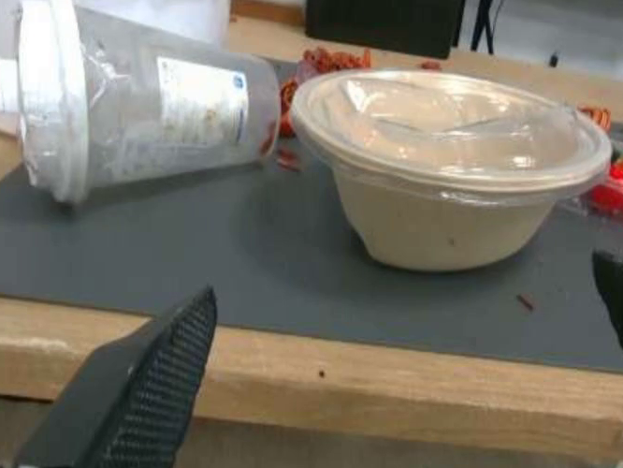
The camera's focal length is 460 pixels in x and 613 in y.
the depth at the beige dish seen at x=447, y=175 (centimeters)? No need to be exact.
Roughly 21 centimeters
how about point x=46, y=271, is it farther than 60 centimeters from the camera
No
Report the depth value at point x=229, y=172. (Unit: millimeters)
Roughly 346 millimeters
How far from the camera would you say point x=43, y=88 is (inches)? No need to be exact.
Roughly 10 inches
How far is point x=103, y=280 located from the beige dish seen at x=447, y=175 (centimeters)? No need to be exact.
Roughly 18 centimeters
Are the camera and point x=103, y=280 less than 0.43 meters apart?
Yes
